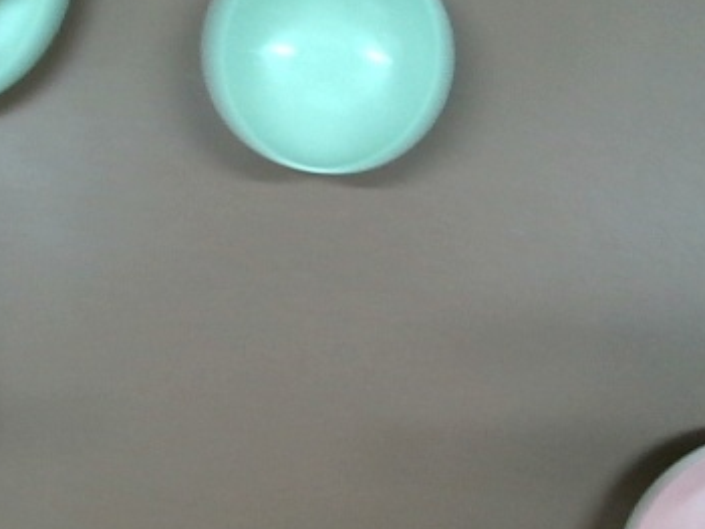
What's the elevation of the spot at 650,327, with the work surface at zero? Its height is 0.0 cm.
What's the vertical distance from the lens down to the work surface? It's 50.6 cm up.
